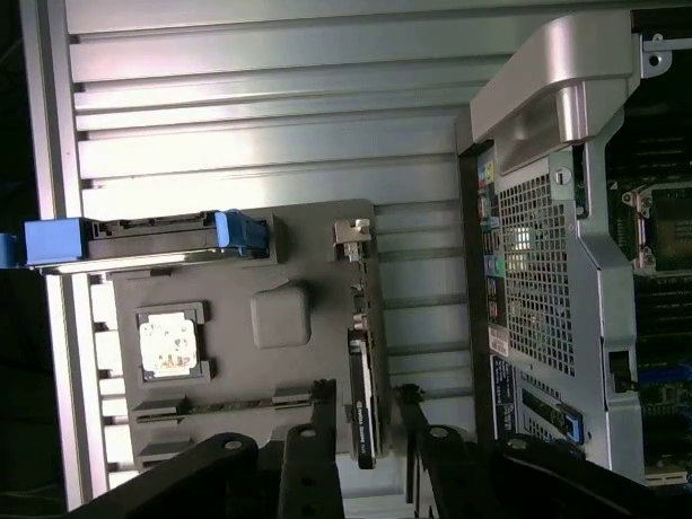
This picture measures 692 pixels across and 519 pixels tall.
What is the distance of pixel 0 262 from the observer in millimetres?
205

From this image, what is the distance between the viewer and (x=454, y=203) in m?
0.376

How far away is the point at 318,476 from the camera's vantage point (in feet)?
0.280

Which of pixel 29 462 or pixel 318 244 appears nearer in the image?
pixel 318 244

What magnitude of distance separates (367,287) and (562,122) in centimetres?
15.1

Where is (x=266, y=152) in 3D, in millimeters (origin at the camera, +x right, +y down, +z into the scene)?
(-66, -89, 371)

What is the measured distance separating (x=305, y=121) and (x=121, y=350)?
0.246 metres

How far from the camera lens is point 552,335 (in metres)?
0.257

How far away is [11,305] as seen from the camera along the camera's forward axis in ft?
4.019

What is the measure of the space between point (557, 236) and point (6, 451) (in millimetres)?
1588

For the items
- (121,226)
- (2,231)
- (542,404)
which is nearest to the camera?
(121,226)

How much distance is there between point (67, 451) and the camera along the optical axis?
37.0cm

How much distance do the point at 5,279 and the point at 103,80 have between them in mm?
1158

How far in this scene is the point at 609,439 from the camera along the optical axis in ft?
0.684

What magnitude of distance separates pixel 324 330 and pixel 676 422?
0.986ft

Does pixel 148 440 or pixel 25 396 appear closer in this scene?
pixel 148 440

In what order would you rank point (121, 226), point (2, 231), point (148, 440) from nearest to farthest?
1. point (121, 226)
2. point (148, 440)
3. point (2, 231)

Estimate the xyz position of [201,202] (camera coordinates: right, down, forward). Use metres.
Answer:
(-0.121, -0.048, 0.371)

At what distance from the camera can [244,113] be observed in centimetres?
37.0

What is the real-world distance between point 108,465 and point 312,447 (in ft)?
1.196

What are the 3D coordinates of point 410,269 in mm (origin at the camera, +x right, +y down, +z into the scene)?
(54, 8, 376)

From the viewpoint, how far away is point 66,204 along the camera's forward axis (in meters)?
0.370

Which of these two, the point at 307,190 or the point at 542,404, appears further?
the point at 307,190
